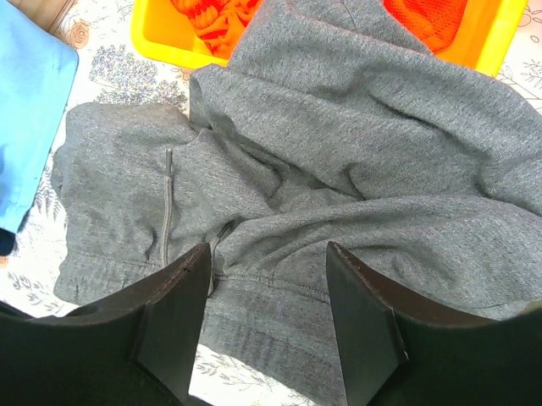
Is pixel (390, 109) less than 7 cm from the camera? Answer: no
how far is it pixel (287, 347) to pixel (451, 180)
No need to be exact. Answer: 13 cm
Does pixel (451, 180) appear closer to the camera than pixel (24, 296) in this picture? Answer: yes
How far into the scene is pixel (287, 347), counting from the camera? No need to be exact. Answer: 17 cm
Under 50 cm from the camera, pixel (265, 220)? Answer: yes
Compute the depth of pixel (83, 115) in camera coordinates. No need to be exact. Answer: 27 cm
